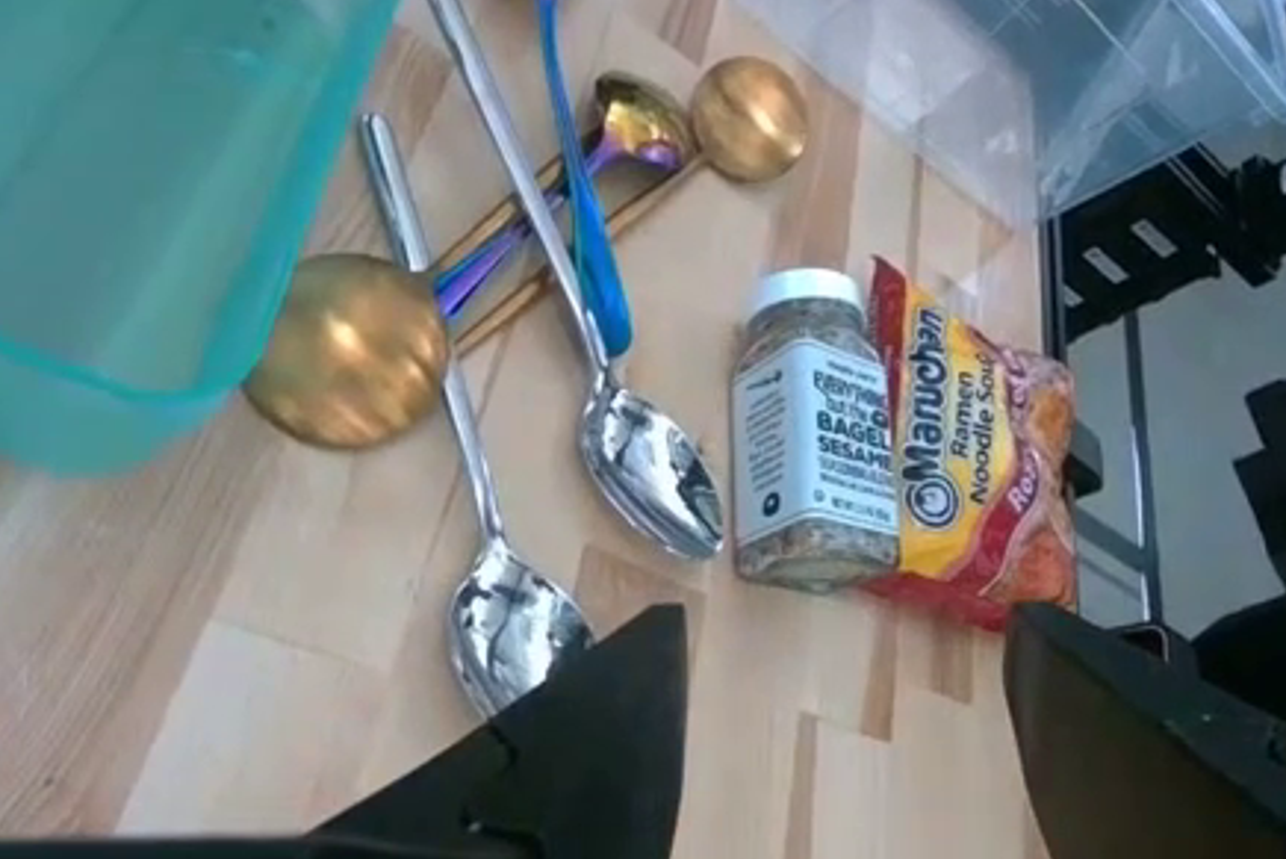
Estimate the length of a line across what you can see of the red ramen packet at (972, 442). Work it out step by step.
Physical size ≈ 12.2 cm
Edge pixels: (971, 624), (974, 328)
Size in the image = √((974 − 971)² + (624 − 328)²) = 296 px
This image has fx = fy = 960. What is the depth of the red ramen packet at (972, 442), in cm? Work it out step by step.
Distance = focal length × physical size ÷ size in the image = 960 × 12.2 ÷ 296 = 39.6 cm
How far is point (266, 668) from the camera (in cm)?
22.4
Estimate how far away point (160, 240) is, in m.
0.240
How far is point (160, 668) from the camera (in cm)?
21.0
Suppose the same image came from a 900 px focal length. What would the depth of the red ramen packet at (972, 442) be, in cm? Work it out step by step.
Distance = focal length × physical size ÷ size in the image = 900 × 12.2 ÷ 296 = 37.1 cm
